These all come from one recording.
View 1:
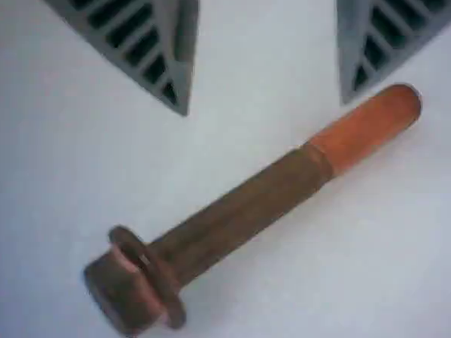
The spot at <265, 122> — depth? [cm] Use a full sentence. The spot at <265, 122> appears at a camera distance of 16.6 centimeters.
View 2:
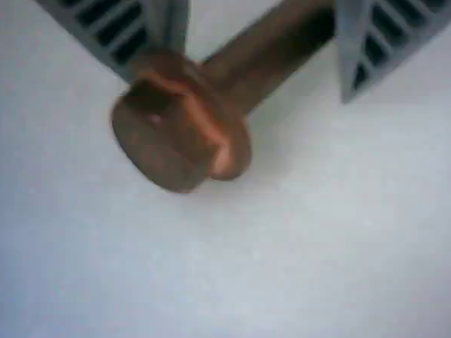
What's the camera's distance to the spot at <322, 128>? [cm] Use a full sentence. In camera coordinates, the spot at <322, 128> has a depth of 13.0 centimeters.
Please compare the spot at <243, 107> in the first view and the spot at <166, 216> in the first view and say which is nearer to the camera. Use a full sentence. From the camera's viewpoint, the closer of the spot at <243, 107> in the first view and the spot at <166, 216> in the first view is the spot at <243, 107> in the first view.
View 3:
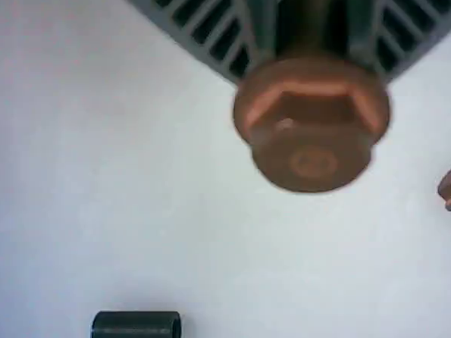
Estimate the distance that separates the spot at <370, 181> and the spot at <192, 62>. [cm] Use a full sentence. The Euclidean distance from the spot at <370, 181> to the spot at <192, 62> measures 20.2 centimeters.
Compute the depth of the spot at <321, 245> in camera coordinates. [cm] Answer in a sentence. The distance between the camera and the spot at <321, 245> comes out to 31.1 centimeters.
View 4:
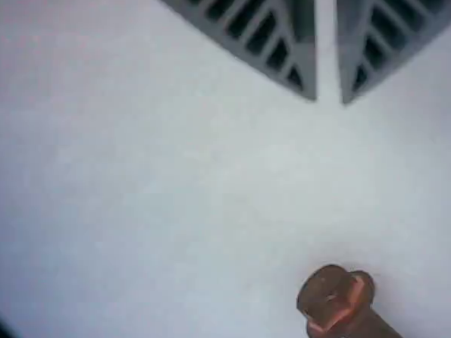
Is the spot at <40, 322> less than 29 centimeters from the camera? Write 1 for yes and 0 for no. 1
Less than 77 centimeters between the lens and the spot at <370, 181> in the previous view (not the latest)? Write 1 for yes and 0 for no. 1
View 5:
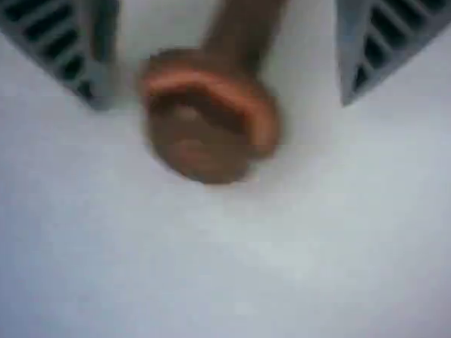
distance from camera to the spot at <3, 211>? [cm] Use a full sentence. Looking through the camera, the spot at <3, 211> is about 15.0 centimeters away.
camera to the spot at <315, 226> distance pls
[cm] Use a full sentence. The z-distance from the camera to the spot at <315, 226> is 14.2 centimeters.
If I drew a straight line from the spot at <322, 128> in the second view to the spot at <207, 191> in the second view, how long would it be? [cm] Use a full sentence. The Euclidean distance from the spot at <322, 128> in the second view to the spot at <207, 191> in the second view measures 5.1 centimeters.
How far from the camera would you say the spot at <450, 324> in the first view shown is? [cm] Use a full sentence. The spot at <450, 324> in the first view shown sits 20.6 centimeters from the camera.
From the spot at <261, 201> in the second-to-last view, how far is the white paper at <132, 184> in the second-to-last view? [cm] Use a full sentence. As the crow flies, the spot at <261, 201> in the second-to-last view to the white paper at <132, 184> in the second-to-last view is 7.0 centimeters.
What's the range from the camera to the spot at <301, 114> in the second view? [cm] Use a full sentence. The spot at <301, 114> in the second view has a depth from the camera of 12.7 centimeters.
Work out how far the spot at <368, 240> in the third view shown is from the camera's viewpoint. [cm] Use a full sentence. The distance between the lens and the spot at <368, 240> in the third view shown is 31.5 centimeters.
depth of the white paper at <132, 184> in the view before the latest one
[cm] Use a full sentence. The estimated depth of the white paper at <132, 184> in the view before the latest one from the camera is 18.5 centimeters.
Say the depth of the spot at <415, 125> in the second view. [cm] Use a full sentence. From the lens, the spot at <415, 125> in the second view is about 12.9 centimeters away.
